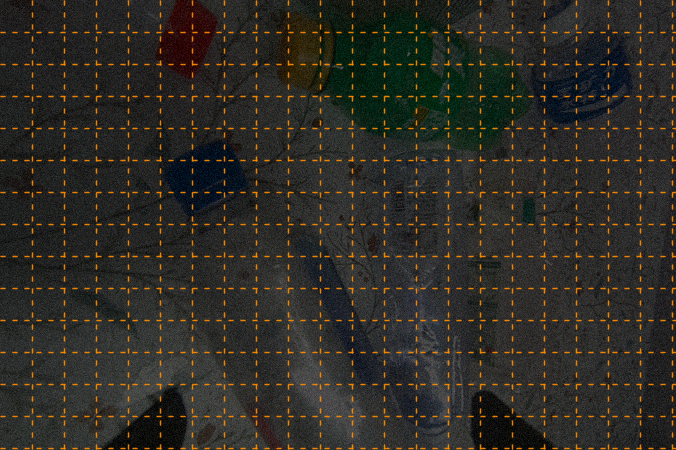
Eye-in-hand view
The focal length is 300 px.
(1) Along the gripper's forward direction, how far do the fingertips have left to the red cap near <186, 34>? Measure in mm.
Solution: about 90mm
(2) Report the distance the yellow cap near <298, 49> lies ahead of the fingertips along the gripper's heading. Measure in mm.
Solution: about 98mm
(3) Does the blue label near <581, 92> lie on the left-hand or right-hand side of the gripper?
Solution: right
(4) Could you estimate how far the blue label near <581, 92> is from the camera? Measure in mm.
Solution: about 257mm
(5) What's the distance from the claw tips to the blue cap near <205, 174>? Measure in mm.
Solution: about 93mm
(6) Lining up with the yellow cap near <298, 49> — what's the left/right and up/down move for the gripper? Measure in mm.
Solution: left 17mm; up 97mm
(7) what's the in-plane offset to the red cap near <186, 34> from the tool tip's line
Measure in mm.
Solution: left 64mm; up 102mm
